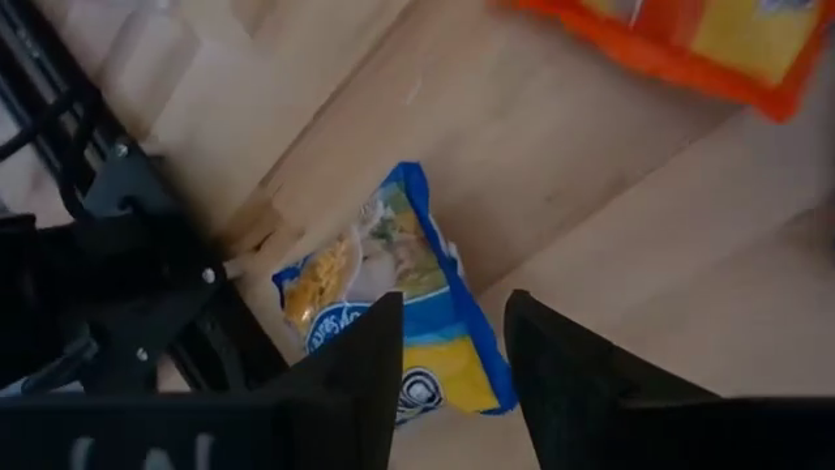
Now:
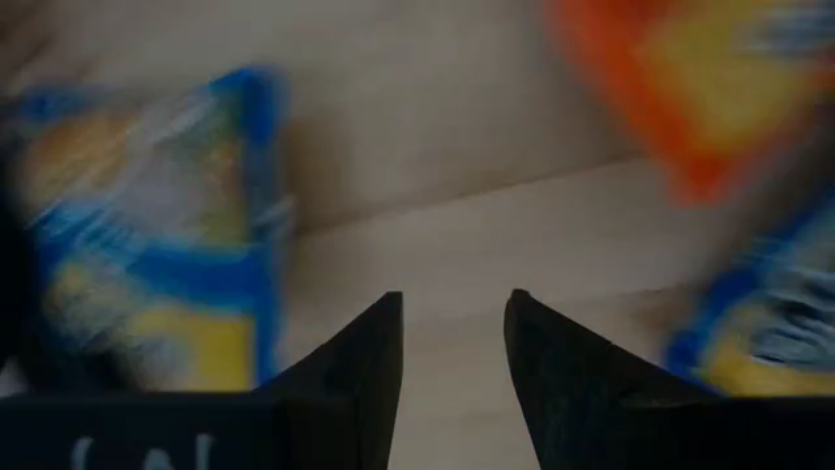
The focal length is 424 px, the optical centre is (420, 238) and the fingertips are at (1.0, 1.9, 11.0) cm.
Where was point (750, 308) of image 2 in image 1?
out of view
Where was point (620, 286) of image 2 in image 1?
[764, 223]
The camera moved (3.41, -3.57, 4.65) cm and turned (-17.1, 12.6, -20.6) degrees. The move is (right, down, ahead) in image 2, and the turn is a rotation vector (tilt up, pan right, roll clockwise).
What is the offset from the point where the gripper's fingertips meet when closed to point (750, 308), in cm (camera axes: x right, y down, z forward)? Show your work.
Same point in image 1: out of view, so can't triangulate
Depth by eye ≈ 13.5 cm
Right of the camera ≈ 10.7 cm
Down from the camera ≈ 2.3 cm
Offset = (right, down, depth) - fingertips = (10.7, 2.3, 13.5) - (1.0, 1.9, 11.0) = (9.7, 0.4, 2.5) cm
Between the fingers? no
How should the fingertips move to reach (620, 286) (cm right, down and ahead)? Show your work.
Same point in image 1: (764, 223)
Lens distortion: small
Without the rotation = (764, 223) rotated by (17.1, -12.6, 20.6) degrees = (642, 200)
Shift in y = 200 - 286 = -86 px
Pixels from centre = 200 - 238 = -38 px
Depth = (focal length * move down - pixels from centre * move ahead) / shift = (424 * (-3.57) - (-38) * 4.65) / (-86) = (-1513.68 - (-176.7)) / (-86) = -1336.98 / (-86) = 15.5 cm
Right of the camera = (x - centre x) * depth / focal length = (620 - 420) * 15.5 / 424 = 7.3 cm
Down from the camera = (y - centre y) * depth / focal length = (286 - 238) * 15.5 / 424 = 1.8 cm
Offset = (right, down, depth) - fingertips = (7.3, 1.8, 15.5) - (1.0, 1.9, 11.0) = (6.3, -0.1, 4.5) cm
Between the fingers? no
